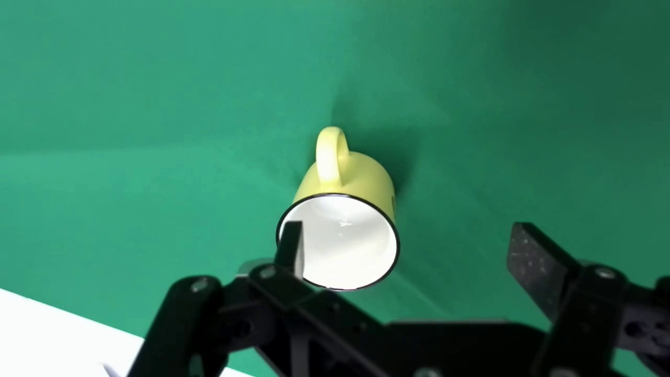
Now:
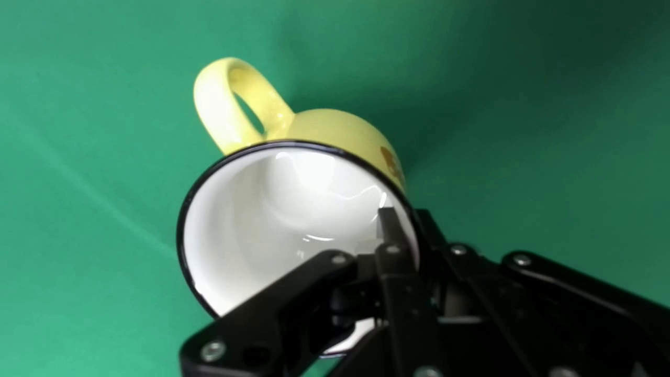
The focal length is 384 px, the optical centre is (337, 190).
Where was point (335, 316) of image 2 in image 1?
on the gripper
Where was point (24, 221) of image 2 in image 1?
[231, 239]
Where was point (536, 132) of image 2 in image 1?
[599, 119]
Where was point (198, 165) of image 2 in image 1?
hidden
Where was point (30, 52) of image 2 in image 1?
[226, 134]
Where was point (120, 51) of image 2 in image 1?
[283, 122]
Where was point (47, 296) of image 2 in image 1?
hidden
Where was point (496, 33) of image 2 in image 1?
[556, 56]
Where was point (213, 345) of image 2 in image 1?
on the gripper
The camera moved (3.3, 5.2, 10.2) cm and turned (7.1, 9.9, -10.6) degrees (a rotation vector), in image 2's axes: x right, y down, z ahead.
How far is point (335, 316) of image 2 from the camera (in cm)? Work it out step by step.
Same point in image 1: it moves with the camera, so can't triangulate
Estimated depth ≈ 12.1 cm
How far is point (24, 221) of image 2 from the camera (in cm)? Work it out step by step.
Same point in image 1: (231, 239)
Lens distortion: small
Corrected for the turn = (231, 239) rotated by (-7.1, -9.9, 10.6) degrees = (140, 264)
Disparity in x = 140 − 24 = 116 px
Pixels from centre = 140 − 337 = -197 px
Depth = (focal length × move right − pixels from centre × move ahead) ÷ disparity = (384 × 3.3 − (-197) × 10.2) ÷ 116 = (1267.2 − (-2009.4)) ÷ 116 = 3276.6 ÷ 116 = 28.2 cm
